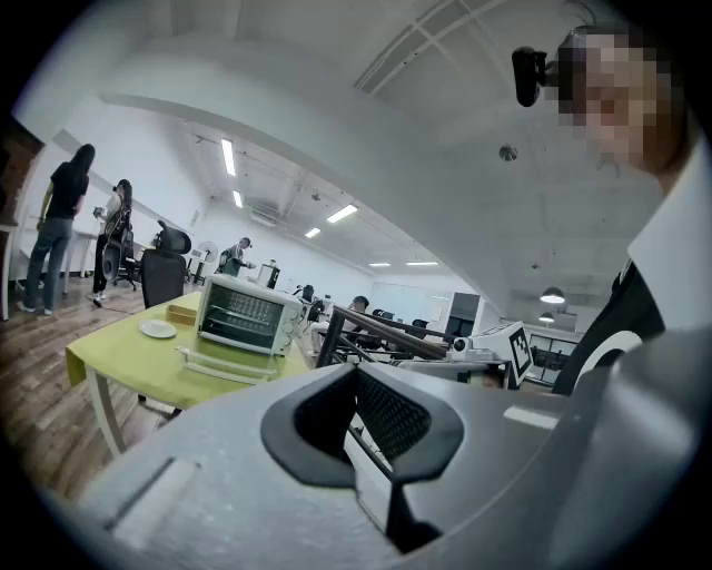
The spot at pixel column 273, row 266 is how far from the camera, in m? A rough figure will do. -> approx. 3.05 m
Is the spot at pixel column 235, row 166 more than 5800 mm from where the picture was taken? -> no
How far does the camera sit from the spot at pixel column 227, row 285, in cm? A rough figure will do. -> approx. 58 cm
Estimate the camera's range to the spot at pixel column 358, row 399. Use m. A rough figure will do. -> approx. 0.10 m
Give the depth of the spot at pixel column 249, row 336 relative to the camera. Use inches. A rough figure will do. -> approx. 27 in
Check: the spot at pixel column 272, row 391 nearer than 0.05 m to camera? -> no
